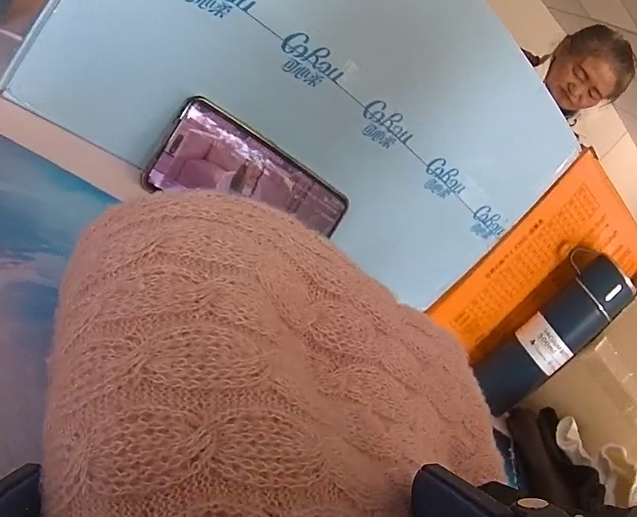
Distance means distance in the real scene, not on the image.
- distance the spot at (167,22) to the spot at (315,85): 120 mm
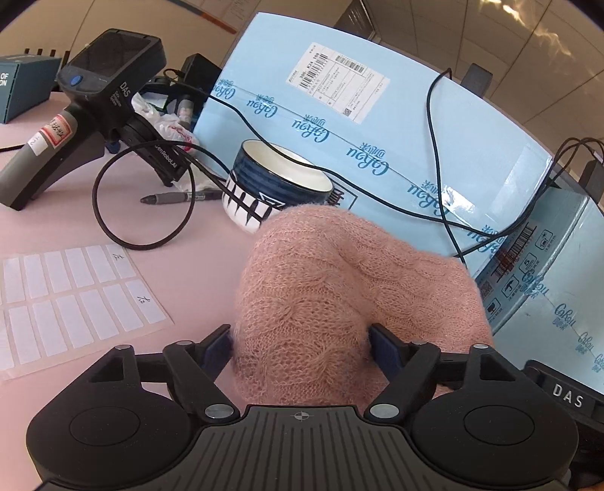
- distance the spot at (326,143) to the spot at (239,122): 145 mm
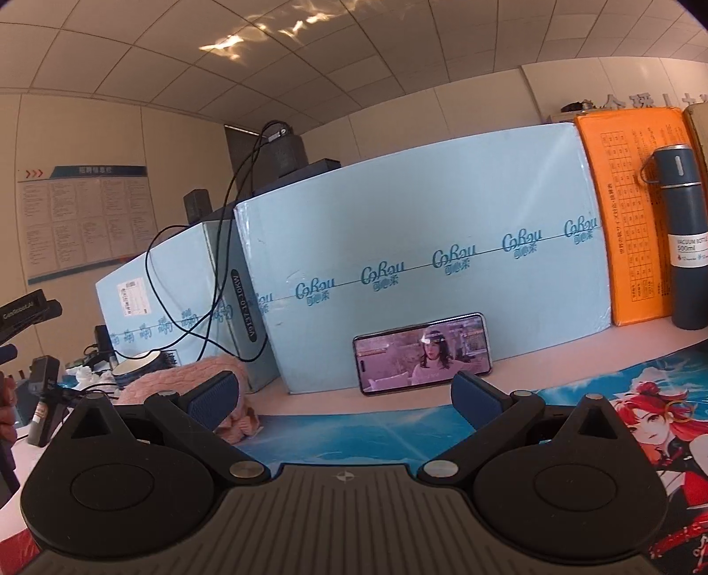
- distance the spot at (268,84) to the spot at (520,222): 3211 mm
